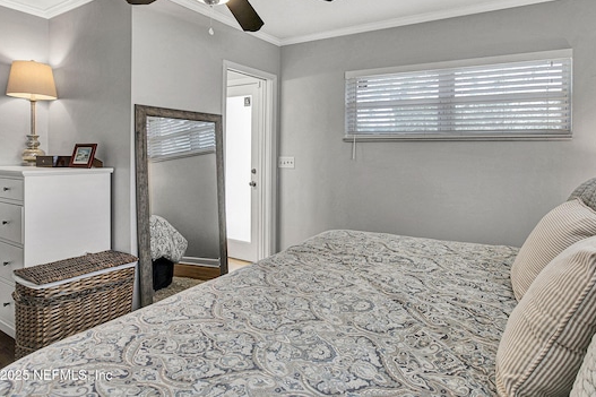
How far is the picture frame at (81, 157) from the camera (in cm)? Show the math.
Edges: (70, 158), (95, 158)
True size ≈ 18.1 cm
Size in pixels = 95 - 70 = 25 px
Focal length ≈ 350 px
Distance from the camera = focal length · true size / size in pixels = 350 · 18.1 / 25 = 253.4 cm
